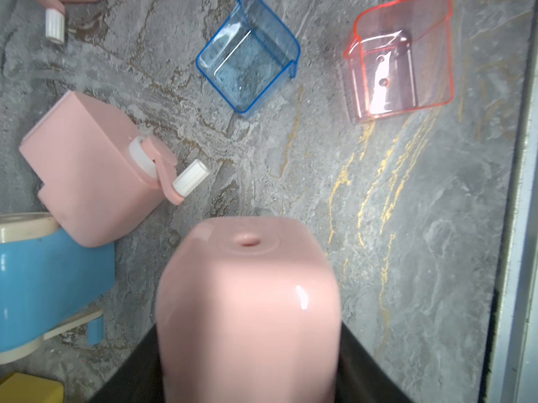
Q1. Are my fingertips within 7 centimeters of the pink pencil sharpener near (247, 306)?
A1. Yes

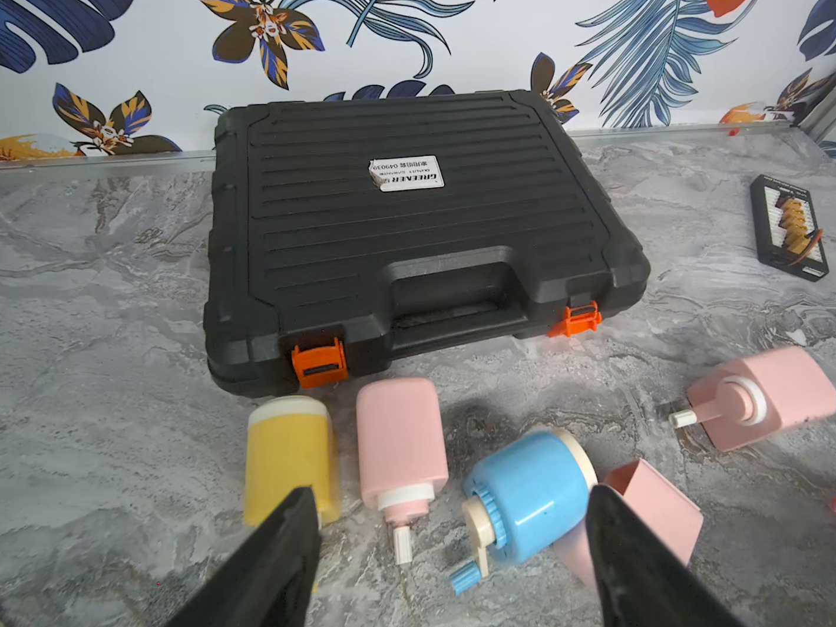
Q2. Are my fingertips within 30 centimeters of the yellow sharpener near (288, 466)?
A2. Yes

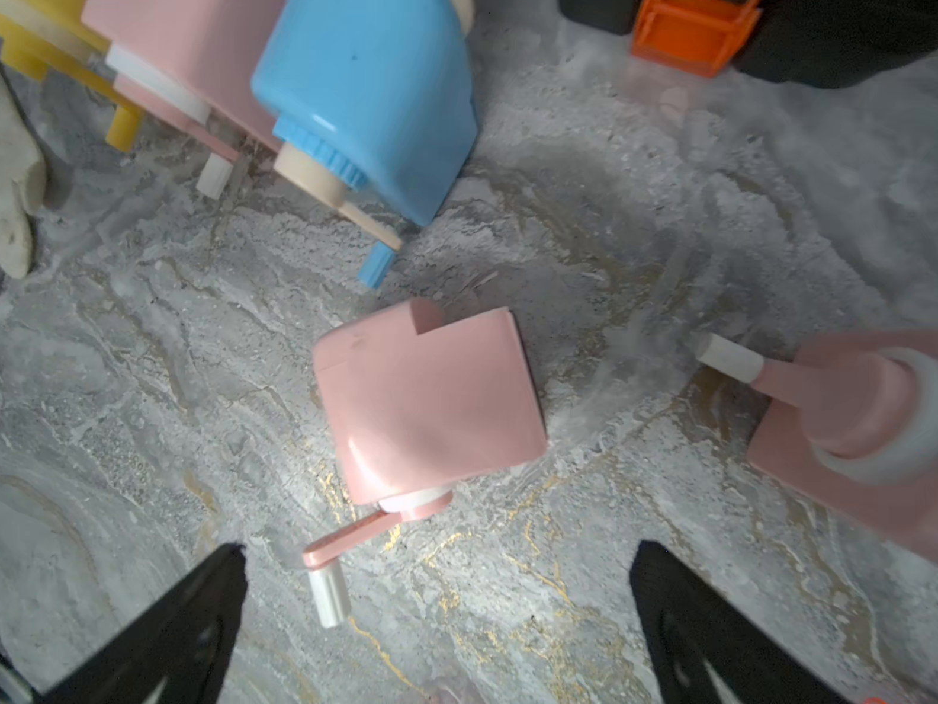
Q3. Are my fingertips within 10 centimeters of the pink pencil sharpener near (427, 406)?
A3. Yes

